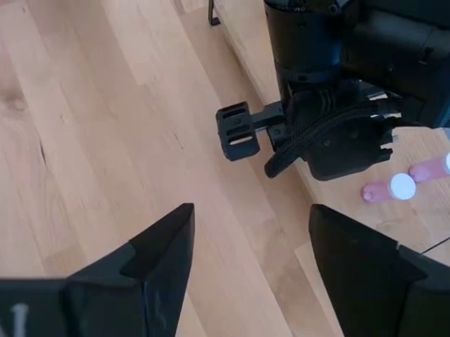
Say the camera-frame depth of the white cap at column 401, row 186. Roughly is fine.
300 mm.
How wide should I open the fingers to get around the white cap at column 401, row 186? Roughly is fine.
28 mm.
